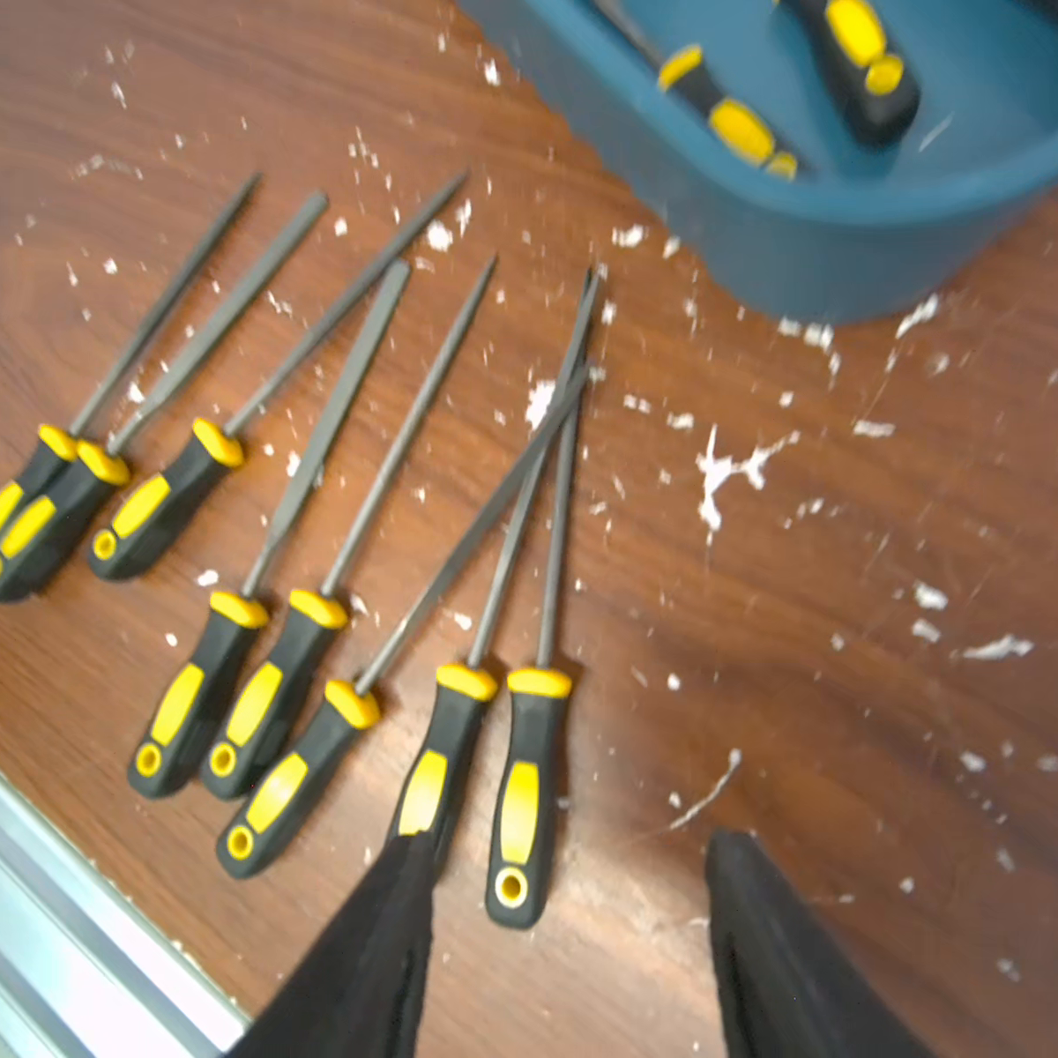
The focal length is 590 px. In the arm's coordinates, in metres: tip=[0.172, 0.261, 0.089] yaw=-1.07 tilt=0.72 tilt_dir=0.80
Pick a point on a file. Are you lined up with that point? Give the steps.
File: pixel (522, 797)
Where the gripper would land if lowered vertically: (619, 789)
Error right in the picture ≈ -0.023 m
Error up in the picture ≈ -0.001 m
Picture right, in the arm's axes = (cos(yaw), sin(yaw)) = (cos(-1.07), sin(-1.07)) = (0.480, -0.877)
Picture up, in the arm's axes = (-sin(yaw), cos(yaw)) = (0.877, 0.480)
Move = error right × picture right + error up × picture up = -0.023 × (0.480, -0.877) + (-0.001) × (0.877, 0.480) = (-0.012, 0.020) m
New position = tip + move = (0.172, 0.261) + (-0.012, 0.020) = (0.160, 0.281) m
Distance to move = √((-0.012)² + 0.020²) = 0.023 m
Lined up (within 0.02 m)? 0.023 ≥ 0.02, so no
